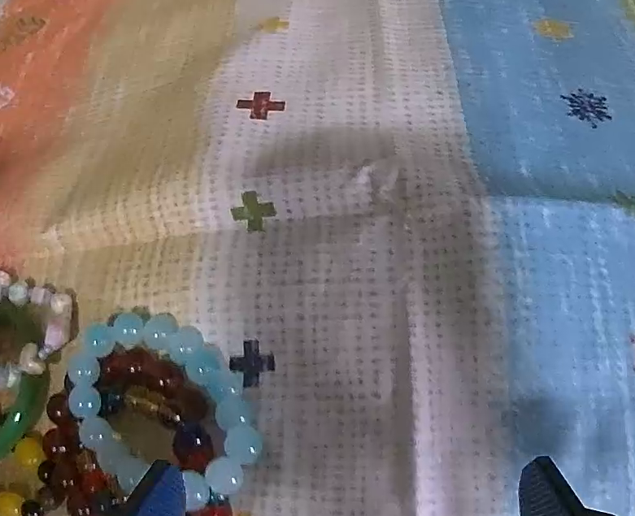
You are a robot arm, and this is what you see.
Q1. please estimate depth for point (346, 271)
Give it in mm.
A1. 168

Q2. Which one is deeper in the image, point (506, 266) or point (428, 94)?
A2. point (428, 94)

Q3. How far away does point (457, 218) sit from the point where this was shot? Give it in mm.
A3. 163

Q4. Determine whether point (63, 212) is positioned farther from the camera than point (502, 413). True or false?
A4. True

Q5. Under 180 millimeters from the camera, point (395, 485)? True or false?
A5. True

